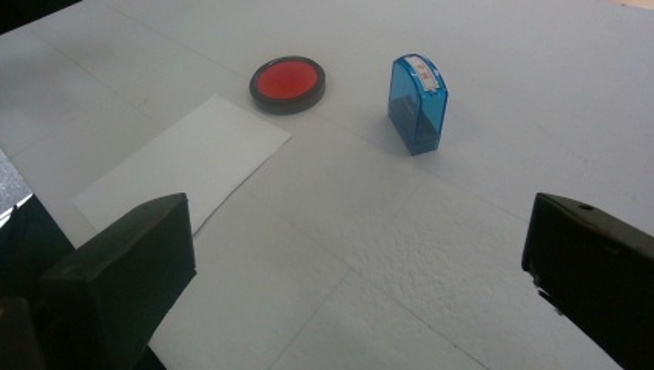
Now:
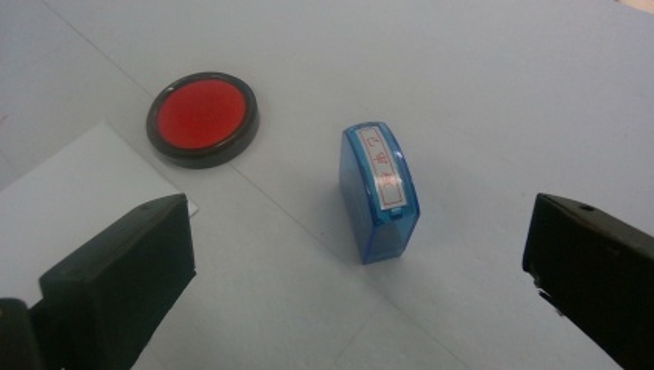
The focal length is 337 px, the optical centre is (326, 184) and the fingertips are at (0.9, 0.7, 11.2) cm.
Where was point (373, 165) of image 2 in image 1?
[416, 69]
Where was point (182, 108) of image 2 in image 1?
[274, 76]
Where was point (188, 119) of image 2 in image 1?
[279, 82]
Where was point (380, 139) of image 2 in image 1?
[419, 60]
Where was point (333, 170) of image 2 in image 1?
[383, 106]
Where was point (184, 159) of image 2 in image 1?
[279, 106]
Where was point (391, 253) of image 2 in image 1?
[430, 146]
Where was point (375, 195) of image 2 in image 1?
[419, 83]
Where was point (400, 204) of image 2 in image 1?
[435, 87]
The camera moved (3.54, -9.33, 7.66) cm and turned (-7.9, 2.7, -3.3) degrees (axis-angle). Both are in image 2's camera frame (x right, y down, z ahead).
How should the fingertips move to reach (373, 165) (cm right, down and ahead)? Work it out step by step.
In image 1: (416, 69)
Lens distortion: small
Corrected for the turn = (416, 69) rotated by (7.9, -2.7, 3.3) degrees = (412, 21)
Parallax in y = 21 - 165 = -144 px
Pixels from centre = 21 - 184 = -163 px
Depth = (focal length * move down - pixels from centre * move ahead) / parallax = (337 * (-9.33) - (-163) * 7.66) / (-144) = (-3144.21 - (-1248.58)) / (-144) = -1895.63 / (-144) = 13.2 cm
Right of the camera = (x - centre x) * depth / focal length = (373 - 326) * 13.2 / 337 = 1.8 cm
Down from the camera = (y - centre y) * depth / focal length = (165 - 184) * 13.2 / 337 = -0.7 cm
From the fingertips = (right, down, depth) - fingertips = (1.8, -0.7, 13.2) - (0.9, 0.7, 11.2) = (0.9, -1.4, 2.0) cm
Between the fingers? no
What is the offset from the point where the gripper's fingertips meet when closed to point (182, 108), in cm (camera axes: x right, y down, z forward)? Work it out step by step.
In image 1: (274, 76)
Lens distortion: small
Corrected for the turn = (274, 76) rotated by (7.9, -2.7, 3.3) degrees = (262, 17)
Parallax in y = 17 - 108 = -91 px
Pixels from centre = 17 - 184 = -167 px
Depth = (focal length * move down - pixels from centre * move ahead) / parallax = (337 * (-9.33) - (-167) * 7.66) / (-91) = (-3144.21 - (-1279.22)) / (-91) = -1864.99 / (-91) = 20.5 cm
Right of the camera = (x - centre x) * depth / focal length = (182 - 326) * 20.5 / 337 = -8.8 cm
Down from the camera = (y - centre y) * depth / focal length = (108 - 184) * 20.5 / 337 = -4.6 cm
From the fingertips = (right, down, depth) - fingertips = (-8.8, -4.6, 20.5) - (0.9, 0.7, 11.2) = (-9.7, -5.3, 9.3) cm
Between the fingers? no
